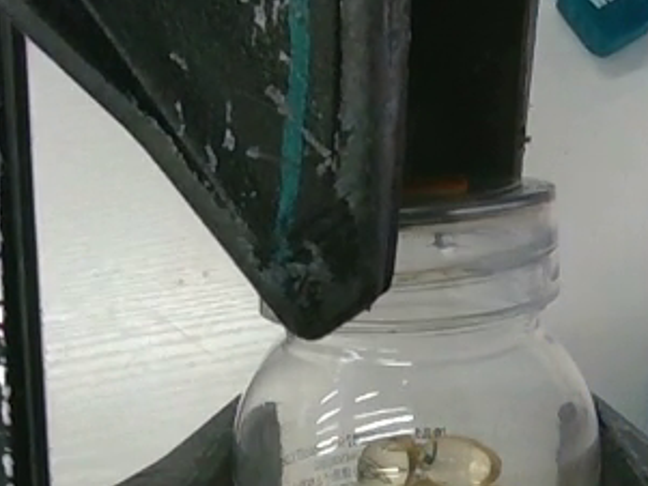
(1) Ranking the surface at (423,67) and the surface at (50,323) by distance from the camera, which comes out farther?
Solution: the surface at (50,323)
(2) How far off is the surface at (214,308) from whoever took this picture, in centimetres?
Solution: 35.1 cm
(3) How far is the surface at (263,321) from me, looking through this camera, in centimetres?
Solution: 34.7 cm
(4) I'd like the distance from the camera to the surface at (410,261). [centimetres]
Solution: 10.0 cm
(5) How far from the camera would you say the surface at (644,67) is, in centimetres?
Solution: 36.1 cm
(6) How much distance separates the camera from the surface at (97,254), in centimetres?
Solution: 36.5 cm
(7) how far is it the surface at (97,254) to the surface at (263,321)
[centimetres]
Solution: 7.6 cm
